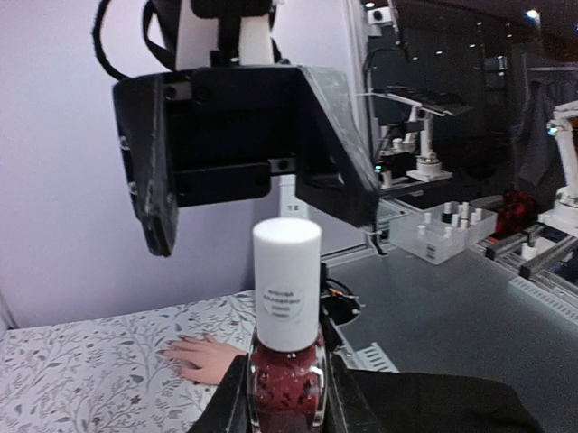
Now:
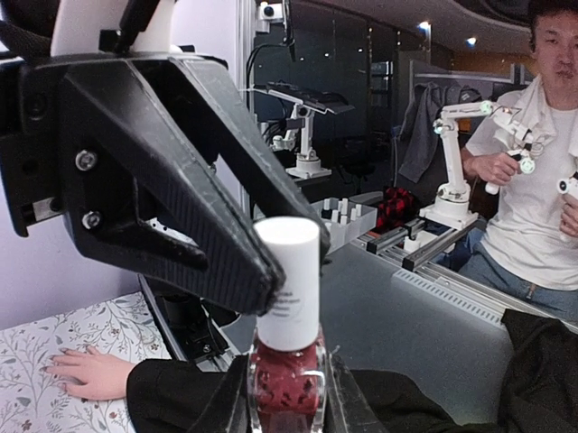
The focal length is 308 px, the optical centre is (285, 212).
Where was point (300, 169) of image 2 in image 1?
[421, 171]
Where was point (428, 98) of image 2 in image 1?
[544, 95]
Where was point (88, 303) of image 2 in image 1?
[210, 296]
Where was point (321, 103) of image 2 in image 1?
[439, 105]
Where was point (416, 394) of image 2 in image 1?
[517, 406]
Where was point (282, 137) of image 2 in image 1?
[402, 140]
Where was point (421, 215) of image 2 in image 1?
[540, 220]
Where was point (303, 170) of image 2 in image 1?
[424, 172]
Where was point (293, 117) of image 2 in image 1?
[411, 120]
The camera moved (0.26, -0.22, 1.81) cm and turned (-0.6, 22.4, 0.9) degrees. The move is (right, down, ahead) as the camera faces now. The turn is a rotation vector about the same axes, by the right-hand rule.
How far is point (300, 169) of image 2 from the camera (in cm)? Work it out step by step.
In image 1: (421, 171)
Lens distortion: too large to triangulate
Estimated depth ≈ 134.7 cm
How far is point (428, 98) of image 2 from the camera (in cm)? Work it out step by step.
In image 1: (544, 95)
Lens distortion: too large to triangulate
Estimated depth ≈ 131.0 cm
